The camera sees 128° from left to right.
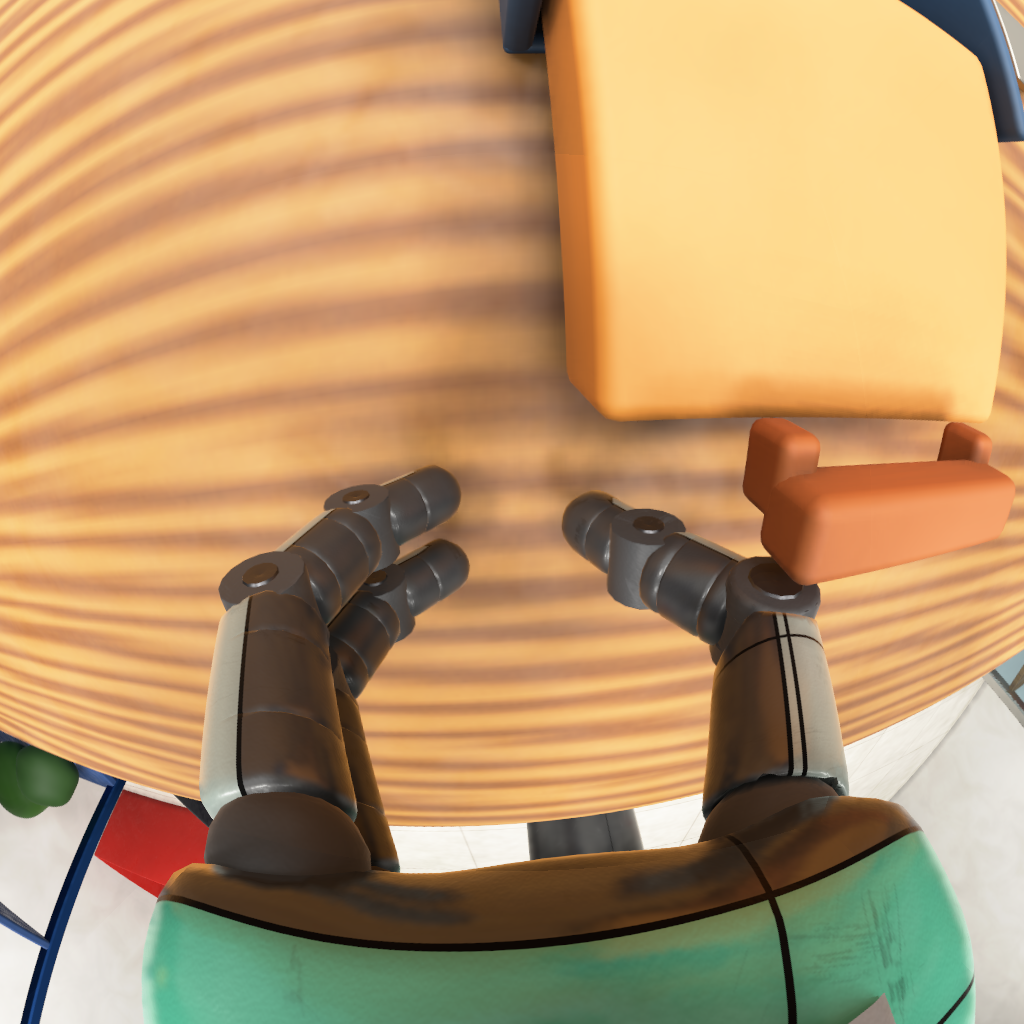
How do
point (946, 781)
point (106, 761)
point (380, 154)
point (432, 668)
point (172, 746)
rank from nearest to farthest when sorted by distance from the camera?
1. point (380, 154)
2. point (432, 668)
3. point (172, 746)
4. point (106, 761)
5. point (946, 781)

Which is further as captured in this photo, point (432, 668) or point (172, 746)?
point (172, 746)

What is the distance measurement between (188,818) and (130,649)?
2.790 metres

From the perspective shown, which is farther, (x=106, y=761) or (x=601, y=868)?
(x=106, y=761)

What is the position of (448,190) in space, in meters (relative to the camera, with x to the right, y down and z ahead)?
(-0.017, -0.085, 0.100)

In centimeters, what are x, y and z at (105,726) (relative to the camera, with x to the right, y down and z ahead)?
(-28.2, 14.9, 20.2)

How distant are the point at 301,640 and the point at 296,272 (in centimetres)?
10.2

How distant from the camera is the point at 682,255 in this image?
0.229 ft

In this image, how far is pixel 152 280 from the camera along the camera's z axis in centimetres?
10.0

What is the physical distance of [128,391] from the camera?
0.377ft

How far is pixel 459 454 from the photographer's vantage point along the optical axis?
0.442 feet

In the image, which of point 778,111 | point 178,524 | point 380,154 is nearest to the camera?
point 778,111

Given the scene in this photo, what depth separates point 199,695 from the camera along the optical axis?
0.182m

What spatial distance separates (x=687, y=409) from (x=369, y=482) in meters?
0.096

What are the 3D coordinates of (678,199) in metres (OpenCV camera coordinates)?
(0.030, -0.056, 0.065)

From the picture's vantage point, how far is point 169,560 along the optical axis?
14.6 cm

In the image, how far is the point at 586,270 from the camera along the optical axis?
0.078m

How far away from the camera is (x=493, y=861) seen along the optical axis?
1982 millimetres

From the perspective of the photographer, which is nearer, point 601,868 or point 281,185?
point 601,868

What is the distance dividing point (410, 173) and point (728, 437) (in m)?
0.124

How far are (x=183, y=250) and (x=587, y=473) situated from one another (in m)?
0.147

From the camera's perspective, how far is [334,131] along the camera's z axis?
0.289ft

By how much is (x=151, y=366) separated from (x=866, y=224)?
0.203 metres
